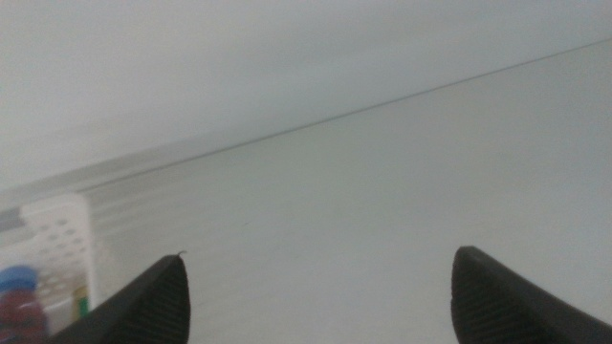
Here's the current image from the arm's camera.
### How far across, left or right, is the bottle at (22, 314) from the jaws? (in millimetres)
Left: 259 millimetres.

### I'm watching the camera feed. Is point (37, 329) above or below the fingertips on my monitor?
Below.

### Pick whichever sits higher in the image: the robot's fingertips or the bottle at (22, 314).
The robot's fingertips.

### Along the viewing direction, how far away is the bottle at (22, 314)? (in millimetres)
388 millimetres.

